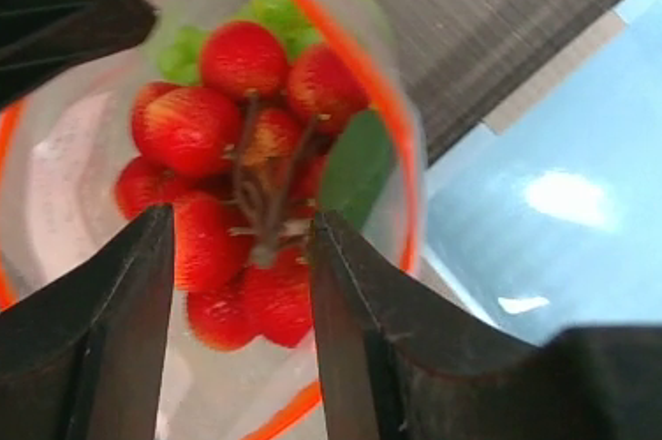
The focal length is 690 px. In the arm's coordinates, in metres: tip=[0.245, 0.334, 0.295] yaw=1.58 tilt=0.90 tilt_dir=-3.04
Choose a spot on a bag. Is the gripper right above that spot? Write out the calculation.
Bag: at (300, 124)
Spot straight below the gripper: (278, 192)
Error right in the image ≈ 0.007 m
Error up in the image ≈ 0.026 m
Image right, in the arm's axes = (cos(yaw), sin(yaw)) = (cos(1.58), sin(1.58)) = (-0.009, 1.000)
Image up, in the arm's axes = (-sin(yaw), cos(yaw)) = (-1.000, -0.009)
Move = error right · image right + error up · image up = 0.007 · (-0.009, 1.000) + 0.026 · (-1.000, -0.009) = (-0.026, 0.007) m
Goal = tip + move = (0.245, 0.334) + (-0.026, 0.007) = (0.219, 0.341) m
Distance to move = √((-0.026)² + 0.007²) = 0.027 m
Lined up (within 0.02 m)? 0.027 ≥ 0.02, so no
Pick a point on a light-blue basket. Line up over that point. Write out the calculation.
Light-blue basket: at (652, 194)
Spot straight below the gripper: (278, 192)
Error right in the image ≈ 0.204 m
Error up in the image ≈ -0.010 m
Image right, in the arm's axes = (cos(yaw), sin(yaw)) = (cos(1.58), sin(1.58)) = (-0.009, 1.000)
Image up, in the arm's axes = (-sin(yaw), cos(yaw)) = (-1.000, -0.009)
Move = error right · image right + error up · image up = 0.204 · (-0.009, 1.000) + (-0.010) · (-1.000, -0.009) = (0.008, 0.204) m
Goal = tip + move = (0.245, 0.334) + (0.008, 0.204) = (0.253, 0.538) m
Distance to move = √(0.008² + 0.204²) = 0.204 m
Already lined up (within 0.02 m)? 0.204 ≥ 0.02, so no
